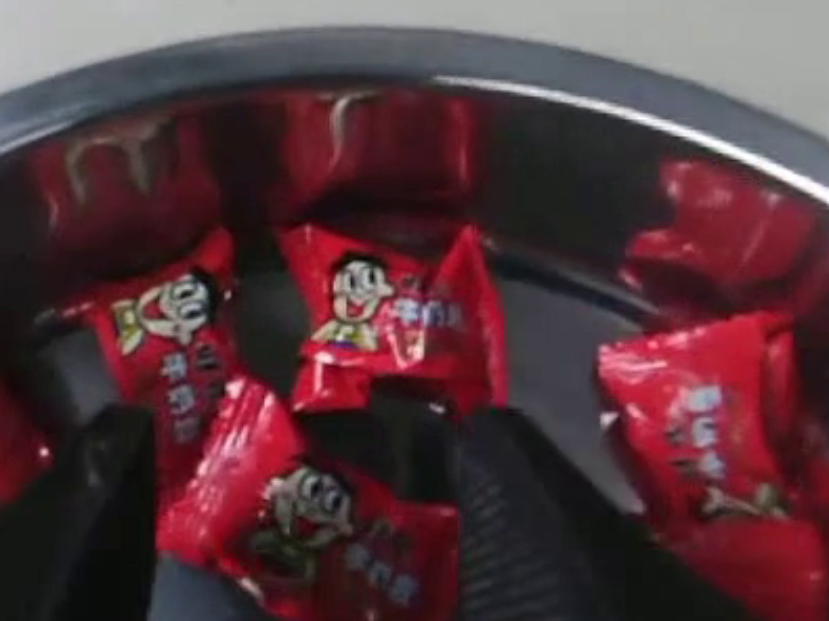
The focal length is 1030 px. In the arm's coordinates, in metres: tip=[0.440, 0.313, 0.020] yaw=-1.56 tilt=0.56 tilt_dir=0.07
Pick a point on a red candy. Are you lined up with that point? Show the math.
Red candy: pixel (353, 563)
Going straight down, the gripper lands at: (318, 468)
Offset right in the picture ≈ 0.005 m
Offset up in the picture ≈ -0.012 m
Picture right, in the arm's axes = (cos(yaw), sin(yaw)) = (cos(-1.56), sin(-1.56)) = (0.011, -1.000)
Picture up, in the arm's axes = (-sin(yaw), cos(yaw)) = (1.000, 0.011)
Move = offset right × picture right + offset up × picture up = 0.005 × (0.011, -1.000) + (-0.012) × (1.000, 0.011) = (-0.012, -0.005) m
New position = tip + move = (0.440, 0.313) + (-0.012, -0.005) = (0.428, 0.308) m
Distance to move = √((-0.012)² + (-0.005)²) = 0.013 m
Lined up (within 0.02 m)? 0.013 < 0.02, so yes
